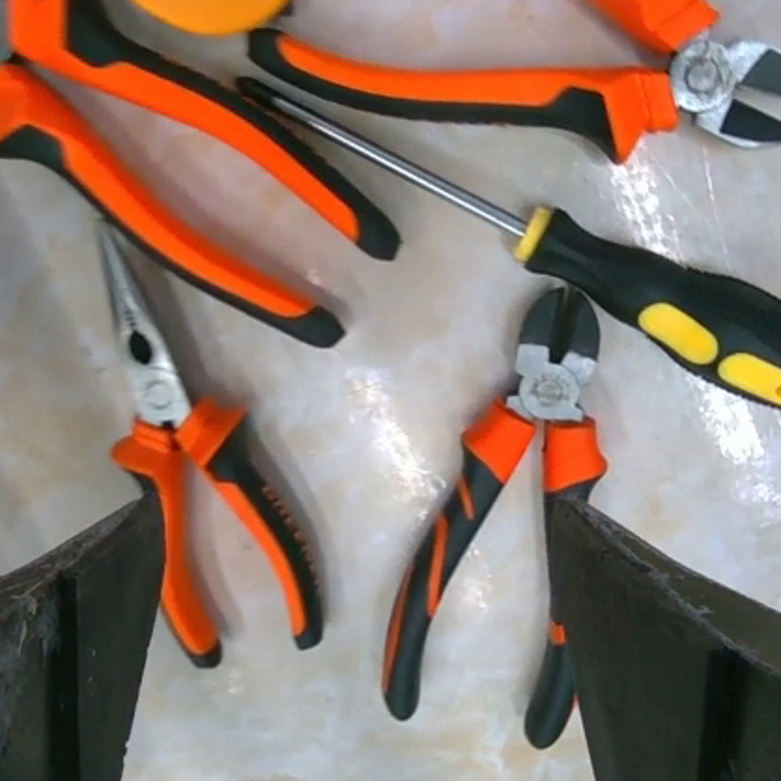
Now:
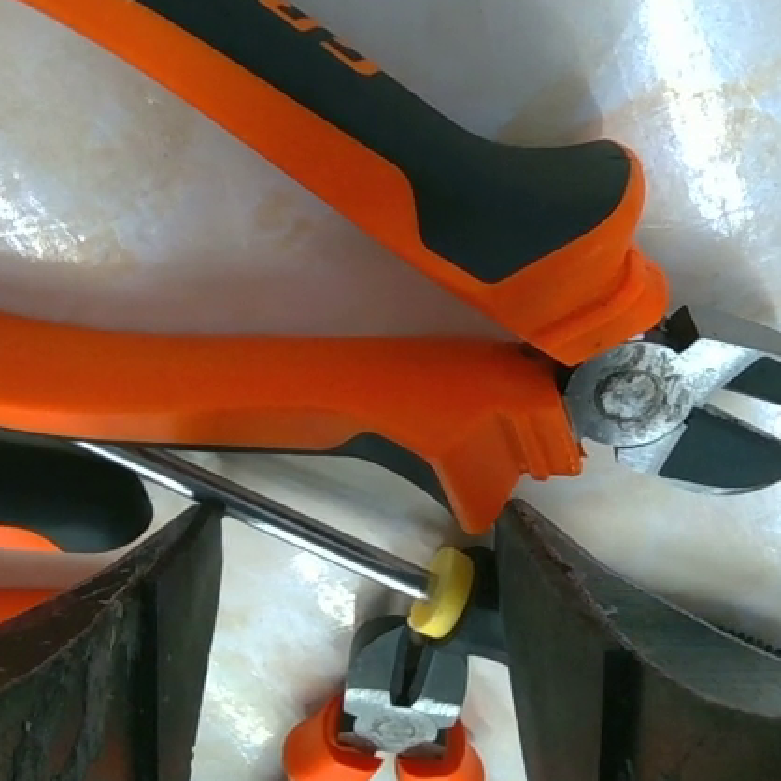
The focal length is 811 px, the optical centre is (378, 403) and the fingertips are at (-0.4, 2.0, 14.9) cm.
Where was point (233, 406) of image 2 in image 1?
[490, 84]
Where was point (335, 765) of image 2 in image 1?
[505, 426]
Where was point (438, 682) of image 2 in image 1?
[582, 333]
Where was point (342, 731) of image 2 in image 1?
[511, 394]
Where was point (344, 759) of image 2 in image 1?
[512, 420]
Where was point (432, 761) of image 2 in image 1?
[572, 425]
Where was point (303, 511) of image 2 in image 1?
[481, 194]
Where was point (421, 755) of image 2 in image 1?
[563, 421]
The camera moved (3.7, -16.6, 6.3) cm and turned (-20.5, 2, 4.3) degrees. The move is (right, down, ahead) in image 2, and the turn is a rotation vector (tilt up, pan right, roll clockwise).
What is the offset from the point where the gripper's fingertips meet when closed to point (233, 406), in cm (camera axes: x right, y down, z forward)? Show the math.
Same point in image 1: (490, 84)
Lens distortion: small
Without the rotation = (490, 84) rotated by (20.5, -2, -4.3) degrees = (443, -333)
Disparity in y = -333 - 406 = -739 px
Pixels from centre = -333 - 403 = -736 px
Depth = (focal length * move down - pixels from centre * move ahead) / disparity = (811 * (-16.6) - (-736) * 6.3) / (-739) = (-13462.6 - (-4636.8)) / (-739) = -8825.8 / (-739) = 11.9 cm
Right of the camera = (x - centre x) * depth / focal length = (233 - 378) * 11.9 / 811 = -2.1 cm
Down from the camera = (y - centre y) * depth / focal length = (406 - 403) * 11.9 / 811 = 0.0 cm
Offset = (right, down, depth) - fingertips = (-2.1, 0.0, 11.9) - (-0.4, 2.0, 14.9) = (-1.7, -2.0, -3.0) cm
Between the fingers? no
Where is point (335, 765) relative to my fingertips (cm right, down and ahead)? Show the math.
Same point in image 1: (505, 426)
Lens distortion: small
Without the rotation = (505, 426) rotated by (20.5, -2, -4.3) degrees = (472, 117)
Disparity in y = 117 - 765 = -648 px
Pixels from centre = 117 - 403 = -286 px
Depth = (focal length * move down - pixels from centre * move ahead) / disparity = (811 * (-16.6) - (-286) * 6.3) / (-648) = (-13462.6 - (-1801.8)) / (-648) = -11660.8 / (-648) = 18.0 cm
Right of the camera = (x - centre x) * depth / focal length = (335 - 378) * 18.0 / 811 = -1.0 cm
Down from the camera = (y - centre y) * depth / focal length = (765 - 403) * 18.0 / 811 = 8.0 cm
Offset = (right, down, depth) - fingertips = (-1.0, 8.0, 18.0) - (-0.4, 2.0, 14.9) = (-0.6, 6.0, 3.1) cm
Between the fingers? no
